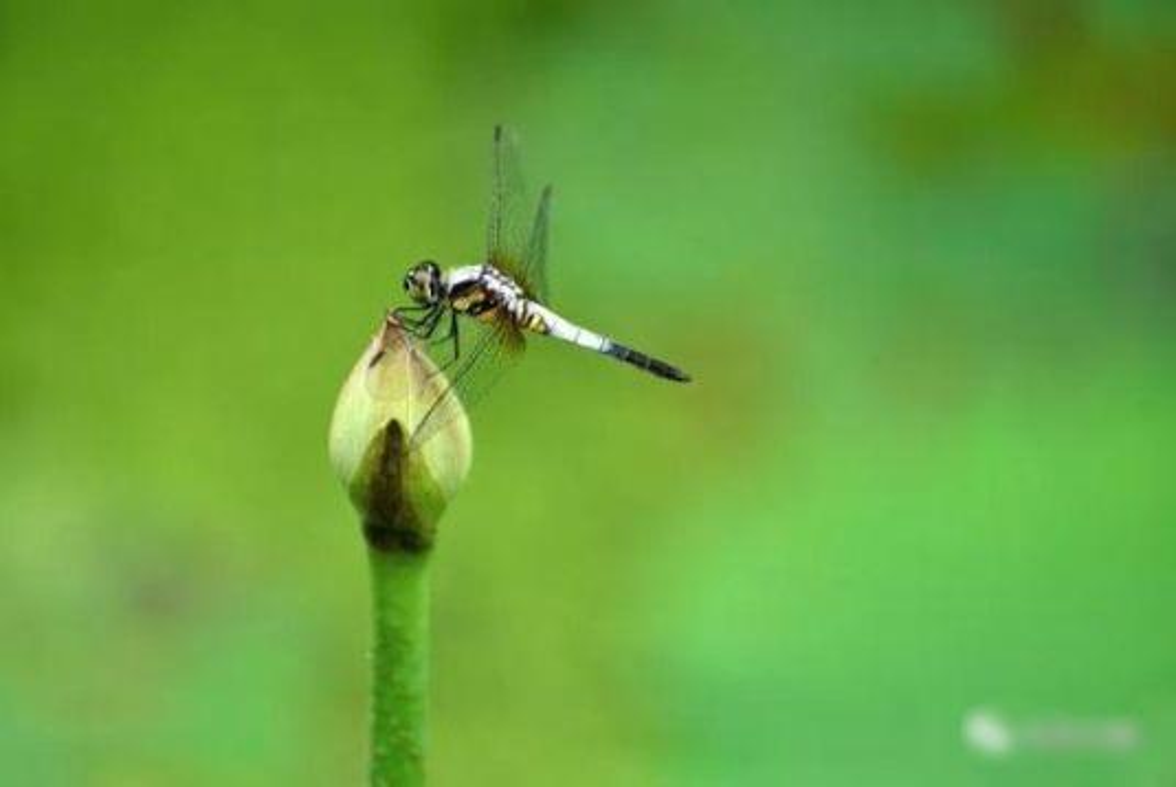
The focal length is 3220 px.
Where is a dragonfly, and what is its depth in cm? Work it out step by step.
Position in the image: (497, 300)
Edges: (427, 438), (513, 135)
Span in the image = √((513 − 427)² + (438 − 135)²) = 315 px
Actual span ≈ 4.6 cm
Depth = focal length × actual span / span in the image = 3220 × 4.6 / 315 = 47.0 cm
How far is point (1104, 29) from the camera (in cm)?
63.3
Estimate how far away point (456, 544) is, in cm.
54.9
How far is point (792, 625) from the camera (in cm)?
54.2
